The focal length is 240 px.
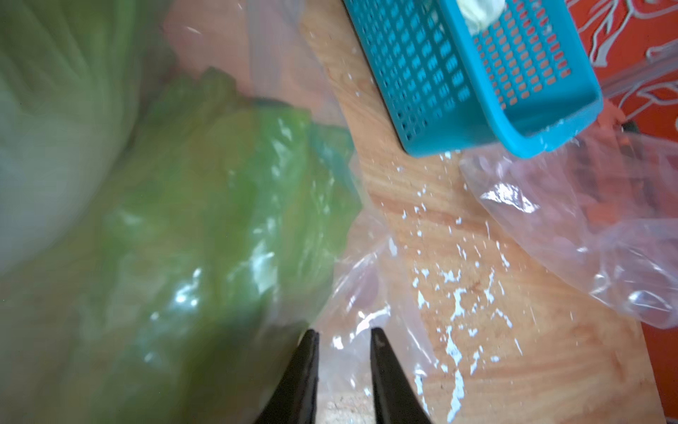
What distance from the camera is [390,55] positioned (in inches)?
8.43

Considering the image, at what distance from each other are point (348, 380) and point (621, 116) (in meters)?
0.734

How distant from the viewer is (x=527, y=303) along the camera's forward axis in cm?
29.7

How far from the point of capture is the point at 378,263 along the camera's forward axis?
0.203m

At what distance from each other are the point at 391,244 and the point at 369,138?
0.096 meters

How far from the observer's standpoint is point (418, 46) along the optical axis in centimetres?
18.5

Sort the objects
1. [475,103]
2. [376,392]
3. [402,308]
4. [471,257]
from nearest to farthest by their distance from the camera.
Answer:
[376,392]
[475,103]
[402,308]
[471,257]

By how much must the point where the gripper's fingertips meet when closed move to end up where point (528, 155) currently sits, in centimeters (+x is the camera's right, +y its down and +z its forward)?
(11.9, -8.0, 5.7)

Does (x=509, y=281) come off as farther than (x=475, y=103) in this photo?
Yes

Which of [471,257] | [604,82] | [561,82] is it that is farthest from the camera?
[604,82]

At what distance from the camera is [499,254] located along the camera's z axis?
0.953ft

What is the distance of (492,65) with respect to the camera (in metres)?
0.326

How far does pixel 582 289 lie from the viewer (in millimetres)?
378

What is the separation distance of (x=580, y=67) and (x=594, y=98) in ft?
0.123

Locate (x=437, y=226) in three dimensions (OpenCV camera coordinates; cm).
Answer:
(9.9, 2.1, 24.8)

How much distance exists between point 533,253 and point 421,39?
0.308 m

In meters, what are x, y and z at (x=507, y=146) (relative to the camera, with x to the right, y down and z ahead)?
(0.100, -0.034, 0.145)

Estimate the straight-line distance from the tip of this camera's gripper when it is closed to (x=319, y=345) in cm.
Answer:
7.7

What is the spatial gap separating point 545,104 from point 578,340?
315mm

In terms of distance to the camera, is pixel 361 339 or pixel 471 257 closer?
pixel 361 339

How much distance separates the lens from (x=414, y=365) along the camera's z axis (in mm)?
199

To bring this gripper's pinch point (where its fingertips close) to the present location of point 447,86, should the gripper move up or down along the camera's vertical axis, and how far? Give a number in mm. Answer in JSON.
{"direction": "up", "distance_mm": 132}

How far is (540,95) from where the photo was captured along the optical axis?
0.300 m

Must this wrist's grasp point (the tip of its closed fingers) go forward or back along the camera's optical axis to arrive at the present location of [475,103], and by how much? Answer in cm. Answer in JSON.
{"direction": "forward", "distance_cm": 6.3}

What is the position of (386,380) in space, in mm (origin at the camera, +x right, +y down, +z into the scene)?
(13, 47, 68)

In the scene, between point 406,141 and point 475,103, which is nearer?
point 475,103

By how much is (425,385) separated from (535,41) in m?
0.382
